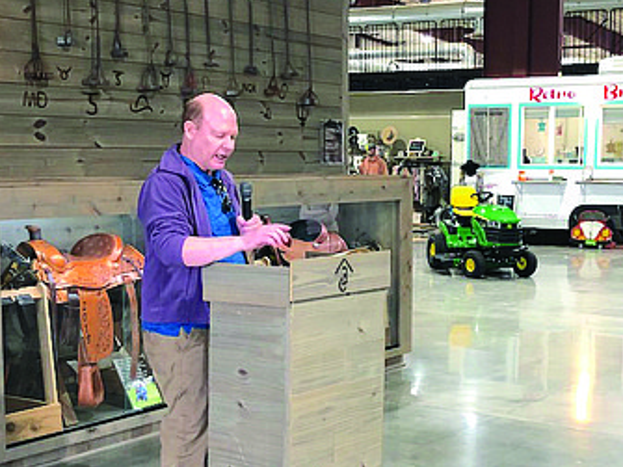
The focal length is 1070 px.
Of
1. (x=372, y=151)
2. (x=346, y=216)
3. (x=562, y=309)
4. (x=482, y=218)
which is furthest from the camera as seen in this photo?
(x=372, y=151)

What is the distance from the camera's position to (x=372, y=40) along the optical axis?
31.5 meters

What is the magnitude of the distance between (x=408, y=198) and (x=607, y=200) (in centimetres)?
976

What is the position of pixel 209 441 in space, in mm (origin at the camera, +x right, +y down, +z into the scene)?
(-338, 690, 3548)

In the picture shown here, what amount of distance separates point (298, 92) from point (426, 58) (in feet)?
85.6

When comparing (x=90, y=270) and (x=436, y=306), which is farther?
(x=436, y=306)

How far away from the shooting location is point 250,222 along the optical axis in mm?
3688

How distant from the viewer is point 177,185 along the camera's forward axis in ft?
11.8

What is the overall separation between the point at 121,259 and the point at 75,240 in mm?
243

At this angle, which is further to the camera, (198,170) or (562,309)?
(562,309)

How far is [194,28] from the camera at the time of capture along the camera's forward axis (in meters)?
6.15

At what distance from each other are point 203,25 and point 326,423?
11.0 feet

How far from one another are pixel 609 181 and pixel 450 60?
16.4 meters

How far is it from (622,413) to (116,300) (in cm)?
280

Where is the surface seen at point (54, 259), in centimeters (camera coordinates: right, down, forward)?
(-121, 13, 513)

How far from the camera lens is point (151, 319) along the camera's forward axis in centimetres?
367

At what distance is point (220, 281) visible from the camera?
3470mm

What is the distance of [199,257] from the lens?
136 inches

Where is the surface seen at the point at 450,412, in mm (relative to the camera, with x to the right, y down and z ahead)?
(773, 989, 5882)

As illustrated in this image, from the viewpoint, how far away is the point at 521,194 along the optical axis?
16955mm

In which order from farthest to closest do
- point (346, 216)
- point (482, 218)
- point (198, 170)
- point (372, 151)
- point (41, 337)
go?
point (372, 151) → point (482, 218) → point (346, 216) → point (41, 337) → point (198, 170)

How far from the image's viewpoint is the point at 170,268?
3.65 meters
